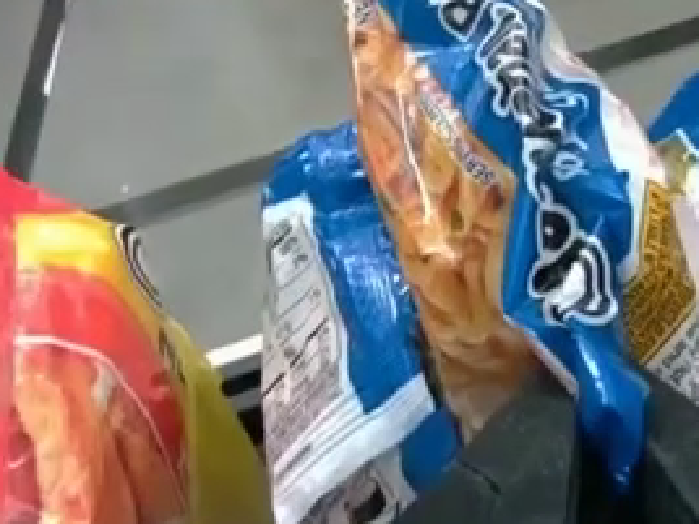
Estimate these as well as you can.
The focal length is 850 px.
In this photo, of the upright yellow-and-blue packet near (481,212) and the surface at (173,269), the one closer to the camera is the upright yellow-and-blue packet near (481,212).
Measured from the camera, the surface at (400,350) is 12.7 centimetres away.
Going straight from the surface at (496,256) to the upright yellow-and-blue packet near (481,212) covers 0.7 centimetres.
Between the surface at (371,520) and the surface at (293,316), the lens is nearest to the surface at (371,520).
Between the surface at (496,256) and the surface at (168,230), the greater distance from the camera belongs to the surface at (168,230).
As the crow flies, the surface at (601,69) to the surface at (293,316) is 151.8 centimetres.
